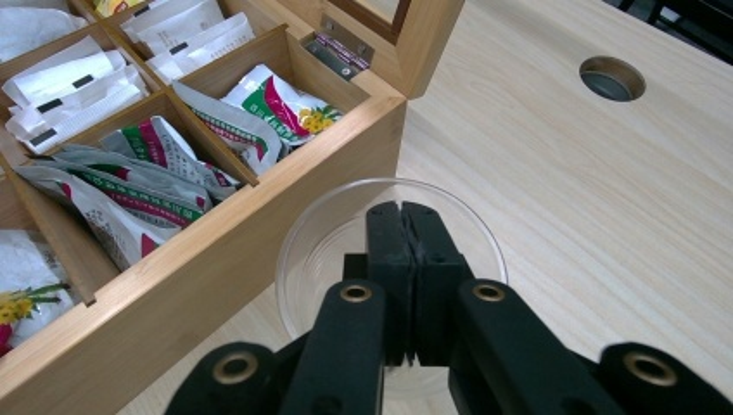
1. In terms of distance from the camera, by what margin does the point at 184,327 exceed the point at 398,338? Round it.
9 centimeters
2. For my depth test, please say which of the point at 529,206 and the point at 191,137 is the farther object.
the point at 529,206
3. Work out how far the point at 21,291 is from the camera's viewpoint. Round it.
14 centimeters
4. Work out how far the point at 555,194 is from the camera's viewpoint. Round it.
24 centimeters
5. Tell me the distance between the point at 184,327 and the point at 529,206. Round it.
21 centimeters
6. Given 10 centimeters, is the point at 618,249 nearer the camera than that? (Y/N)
N
